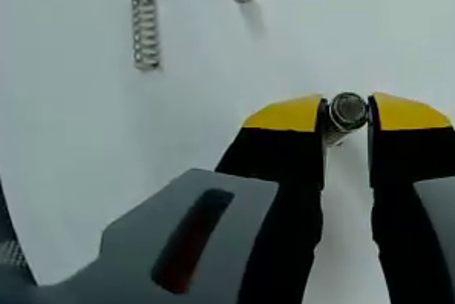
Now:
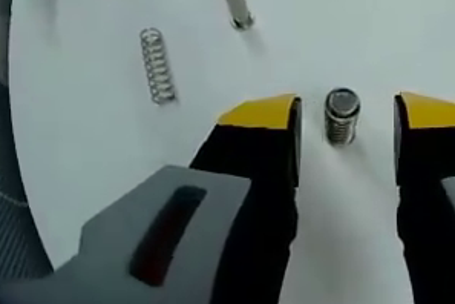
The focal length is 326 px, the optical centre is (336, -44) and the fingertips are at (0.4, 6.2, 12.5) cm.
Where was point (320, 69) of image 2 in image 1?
[320, 57]
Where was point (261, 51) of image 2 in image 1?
[259, 27]
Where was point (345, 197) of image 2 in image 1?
[337, 198]
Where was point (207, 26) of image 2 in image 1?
out of view
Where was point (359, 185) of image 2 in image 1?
[347, 187]
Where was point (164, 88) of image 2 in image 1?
[149, 54]
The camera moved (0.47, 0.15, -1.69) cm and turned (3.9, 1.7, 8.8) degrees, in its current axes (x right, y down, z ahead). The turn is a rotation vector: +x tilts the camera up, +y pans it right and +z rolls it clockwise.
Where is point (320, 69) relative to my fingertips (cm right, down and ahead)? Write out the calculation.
In image 1: (320, 57)
Lens distortion: too large to triangulate
Estimated depth ≈ 19.3 cm
Right of the camera ≈ -1.0 cm
Down from the camera ≈ 7.0 cm
Offset = (right, down, depth) - fingertips = (-1.0, 7.0, 19.3) - (0.4, 6.2, 12.5) = (-1.4, 0.8, 6.8) cm
Between the fingers? no
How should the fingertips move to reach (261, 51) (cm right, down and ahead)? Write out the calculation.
In image 1: (259, 27)
Lens distortion: too large to triangulate
Estimated depth ≈ 20.1 cm
Right of the camera ≈ -4.9 cm
Down from the camera ≈ 6.2 cm
Offset = (right, down, depth) - fingertips = (-4.9, 6.2, 20.1) - (0.4, 6.2, 12.5) = (-5.3, 0.0, 7.6) cm
Between the fingers? no
